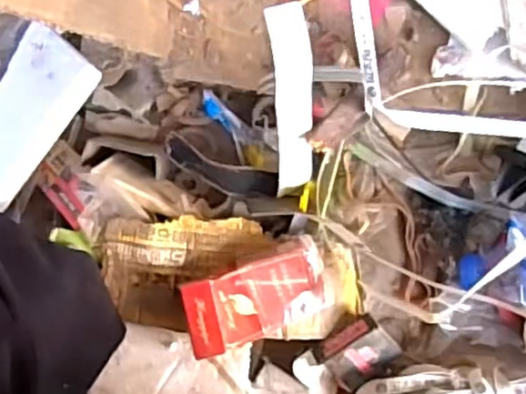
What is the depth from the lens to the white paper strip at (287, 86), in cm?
50.1
